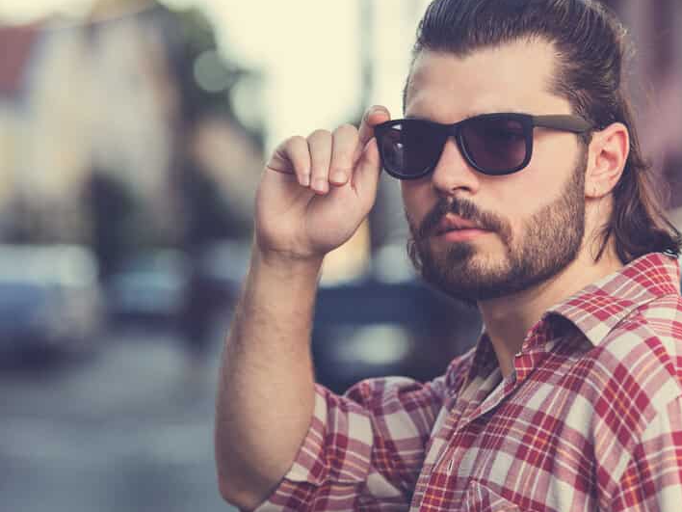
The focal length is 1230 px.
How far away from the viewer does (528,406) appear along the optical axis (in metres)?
1.60

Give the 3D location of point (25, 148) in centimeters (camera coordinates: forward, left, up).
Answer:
(633, 161, 55)

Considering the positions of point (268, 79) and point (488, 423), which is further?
point (268, 79)

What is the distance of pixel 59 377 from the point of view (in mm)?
18027

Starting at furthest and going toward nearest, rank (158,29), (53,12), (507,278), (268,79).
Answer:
1. (268,79)
2. (158,29)
3. (53,12)
4. (507,278)

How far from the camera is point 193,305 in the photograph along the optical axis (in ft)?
65.1

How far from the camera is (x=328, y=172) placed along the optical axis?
189 cm

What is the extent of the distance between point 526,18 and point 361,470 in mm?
801

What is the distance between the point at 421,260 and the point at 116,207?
65.7 ft

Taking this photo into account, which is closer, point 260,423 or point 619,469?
point 619,469

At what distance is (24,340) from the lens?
1787 cm

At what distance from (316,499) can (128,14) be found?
15.8 metres

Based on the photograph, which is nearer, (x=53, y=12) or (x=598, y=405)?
(x=598, y=405)

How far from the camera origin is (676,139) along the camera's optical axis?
51.8 ft

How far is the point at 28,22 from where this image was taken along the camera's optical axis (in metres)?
4.43

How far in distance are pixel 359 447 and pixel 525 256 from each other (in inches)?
20.5

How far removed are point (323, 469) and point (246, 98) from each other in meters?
46.6

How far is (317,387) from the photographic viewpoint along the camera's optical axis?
6.81 feet

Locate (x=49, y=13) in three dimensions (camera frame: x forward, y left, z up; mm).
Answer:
(5160, 1208, 1006)

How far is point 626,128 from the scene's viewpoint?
6.29 feet

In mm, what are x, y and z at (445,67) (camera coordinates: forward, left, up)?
(1821, -154, 279)

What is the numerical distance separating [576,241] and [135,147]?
2120 cm

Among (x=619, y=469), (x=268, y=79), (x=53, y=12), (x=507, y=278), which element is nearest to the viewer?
(x=619, y=469)
